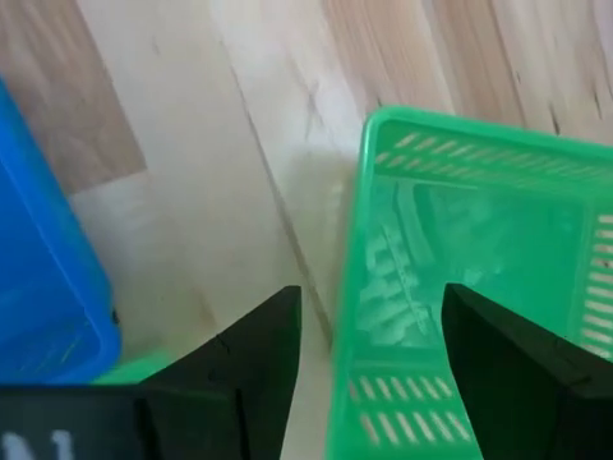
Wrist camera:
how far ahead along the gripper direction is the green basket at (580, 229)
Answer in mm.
That'd be 100 mm.
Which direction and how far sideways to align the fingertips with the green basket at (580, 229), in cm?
Looks like 11.5 cm to the right.
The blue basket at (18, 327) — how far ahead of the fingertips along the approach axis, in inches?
That'd be 1.3 in.
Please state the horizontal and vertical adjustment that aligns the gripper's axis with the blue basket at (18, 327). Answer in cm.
Go 12.6 cm to the left and 3.0 cm down.
